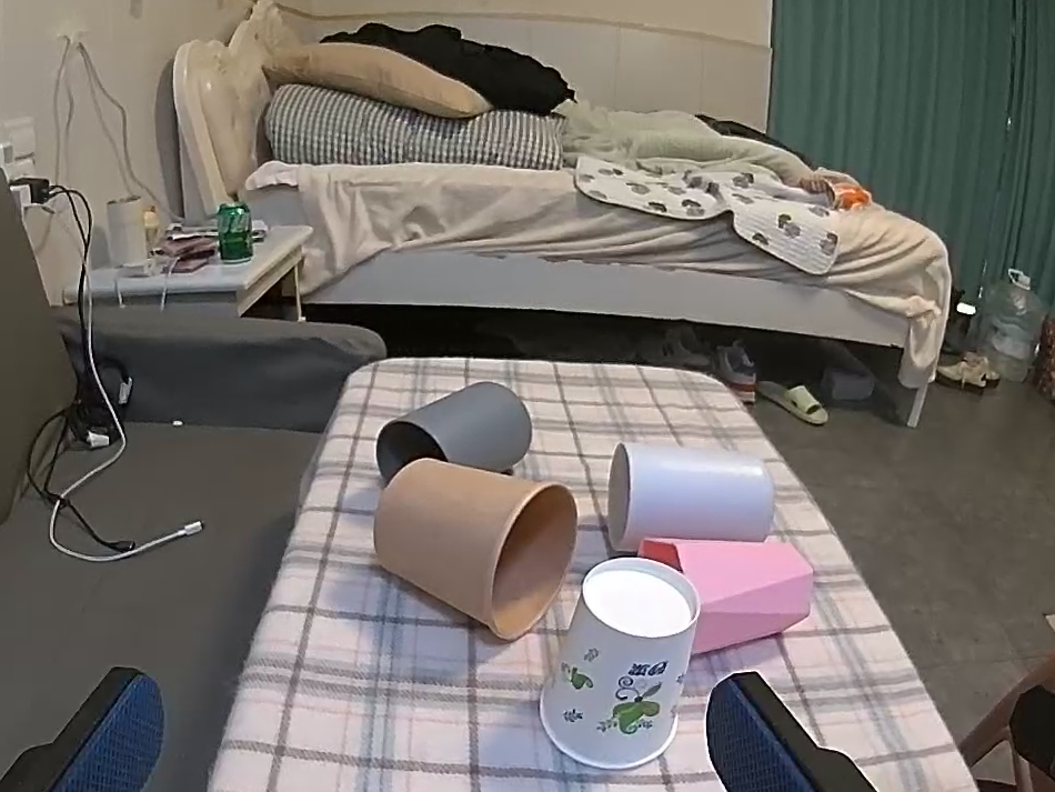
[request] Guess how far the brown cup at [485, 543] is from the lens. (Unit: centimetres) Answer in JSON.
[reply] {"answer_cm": 33.3}
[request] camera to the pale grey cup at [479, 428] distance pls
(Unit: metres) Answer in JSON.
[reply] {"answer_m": 0.470}
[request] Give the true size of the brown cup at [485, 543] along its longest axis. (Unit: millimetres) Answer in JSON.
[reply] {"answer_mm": 118}
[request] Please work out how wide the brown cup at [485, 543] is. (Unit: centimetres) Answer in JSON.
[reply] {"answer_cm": 7.5}
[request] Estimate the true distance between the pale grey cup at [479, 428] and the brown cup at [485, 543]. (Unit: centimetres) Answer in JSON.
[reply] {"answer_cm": 15.3}
